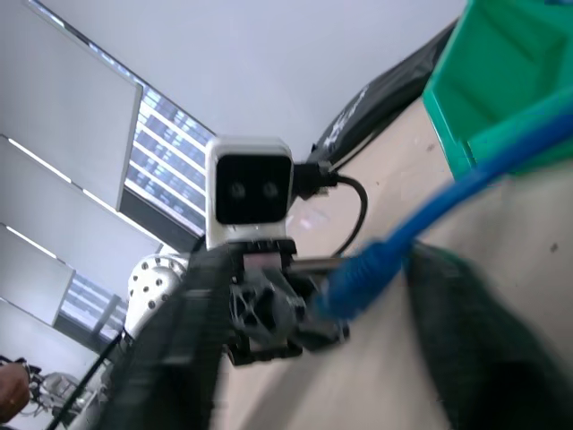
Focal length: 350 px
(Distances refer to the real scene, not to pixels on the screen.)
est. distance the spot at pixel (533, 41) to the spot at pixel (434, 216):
23 centimetres
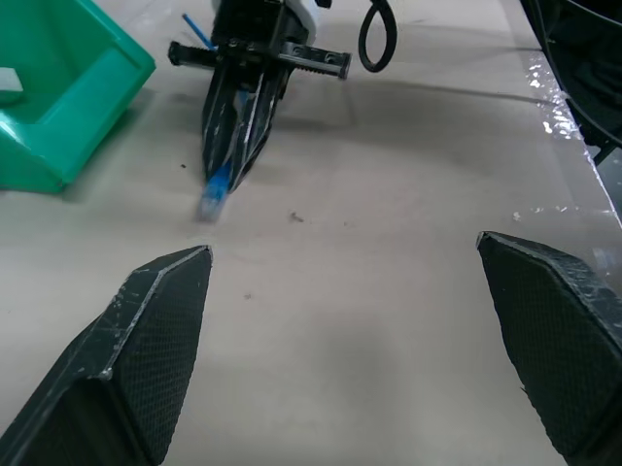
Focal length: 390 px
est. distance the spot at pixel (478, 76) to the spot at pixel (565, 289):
26 centimetres
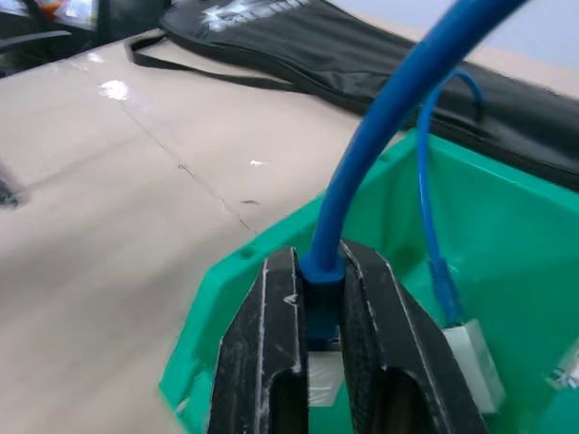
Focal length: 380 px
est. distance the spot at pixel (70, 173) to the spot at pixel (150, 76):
21 centimetres
